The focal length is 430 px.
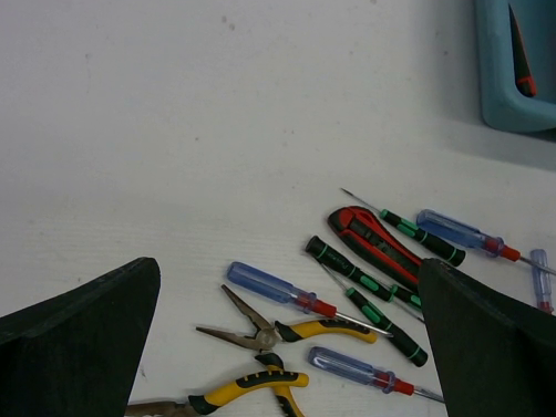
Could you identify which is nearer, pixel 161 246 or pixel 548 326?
pixel 548 326

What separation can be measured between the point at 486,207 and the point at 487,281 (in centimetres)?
8.3

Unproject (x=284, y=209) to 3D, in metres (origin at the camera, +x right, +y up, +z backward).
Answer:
(0.006, -0.001, -0.409)

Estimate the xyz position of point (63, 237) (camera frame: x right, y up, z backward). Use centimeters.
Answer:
(-17.2, -2.3, -35.6)

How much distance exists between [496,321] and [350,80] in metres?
0.416

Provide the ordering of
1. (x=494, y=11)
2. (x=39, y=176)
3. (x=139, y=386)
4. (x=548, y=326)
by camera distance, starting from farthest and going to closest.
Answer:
1. (x=494, y=11)
2. (x=39, y=176)
3. (x=139, y=386)
4. (x=548, y=326)

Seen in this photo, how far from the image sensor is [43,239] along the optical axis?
1.154ft

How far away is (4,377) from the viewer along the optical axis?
0.077 meters

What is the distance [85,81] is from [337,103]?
0.788ft

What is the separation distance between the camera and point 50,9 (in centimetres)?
40.4

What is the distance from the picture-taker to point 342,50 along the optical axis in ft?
1.559

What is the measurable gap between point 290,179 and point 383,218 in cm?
10.1

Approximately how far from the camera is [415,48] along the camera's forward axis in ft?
1.651

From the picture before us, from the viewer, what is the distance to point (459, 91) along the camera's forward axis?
0.503 metres

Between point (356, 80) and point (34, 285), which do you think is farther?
point (356, 80)

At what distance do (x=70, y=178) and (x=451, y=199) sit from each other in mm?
372

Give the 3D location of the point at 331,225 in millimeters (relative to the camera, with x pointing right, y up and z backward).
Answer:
(52, -16, -411)

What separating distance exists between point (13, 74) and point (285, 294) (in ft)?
0.977

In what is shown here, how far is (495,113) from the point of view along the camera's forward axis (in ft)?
1.497

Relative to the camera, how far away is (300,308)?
0.383m

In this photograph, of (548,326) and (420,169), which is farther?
(420,169)

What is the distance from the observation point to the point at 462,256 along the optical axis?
1.412 ft

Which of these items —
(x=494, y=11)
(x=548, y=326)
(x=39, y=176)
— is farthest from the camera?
(x=494, y=11)
